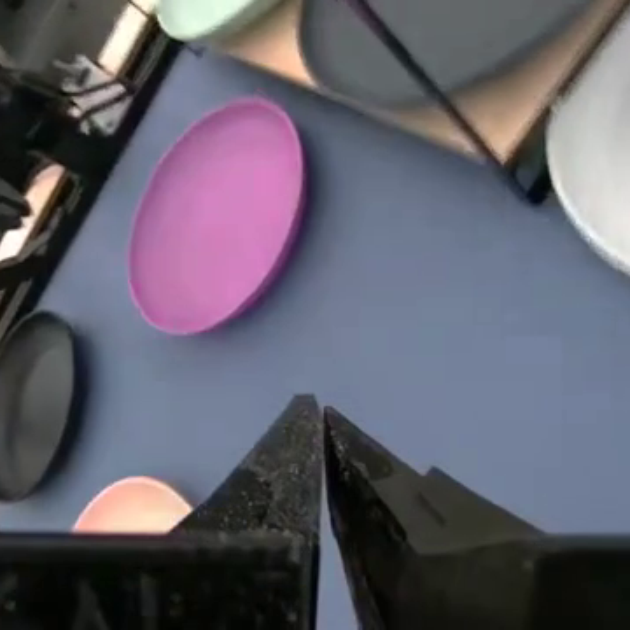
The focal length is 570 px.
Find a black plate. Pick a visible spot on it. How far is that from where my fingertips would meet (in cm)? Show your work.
Where the fingertips would meet: pixel (312, 416), depth ≈ 10.9 cm
Black plate: pixel (34, 384), depth ≈ 60.5 cm
Ahead = object depth - fingertip depth = 60.5 - 10.9 = 49.6 cm
Right of the fingertips ≈ -24.9 cm
Down from the fingertips ≈ 5.0 cm
Distance = √(ahead² + right² + down²) = √(49.6² + (-24.9)² + 5.0²) = 55.7 cm
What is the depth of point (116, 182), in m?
0.603
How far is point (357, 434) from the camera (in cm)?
8.7
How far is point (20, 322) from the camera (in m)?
0.610
